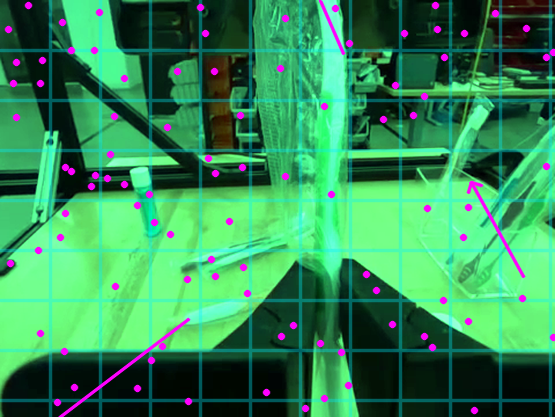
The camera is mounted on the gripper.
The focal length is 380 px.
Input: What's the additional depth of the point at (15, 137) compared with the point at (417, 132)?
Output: 1.10 m
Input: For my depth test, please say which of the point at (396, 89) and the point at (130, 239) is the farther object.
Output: The point at (396, 89)
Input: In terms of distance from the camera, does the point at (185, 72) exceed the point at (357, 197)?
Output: Yes
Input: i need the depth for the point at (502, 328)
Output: 0.34 m
